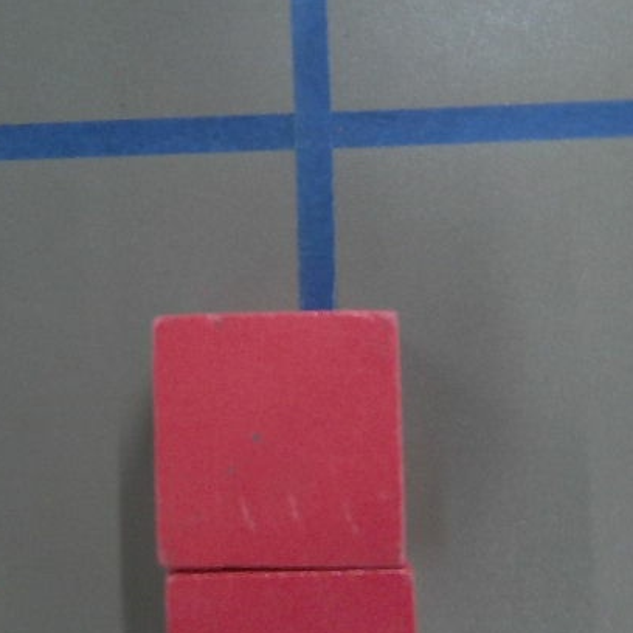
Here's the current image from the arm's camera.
Width-wise, the block @ (x=278, y=405) comes in at 2in.
The distance from the camera to the block @ (x=278, y=405) is 6in.
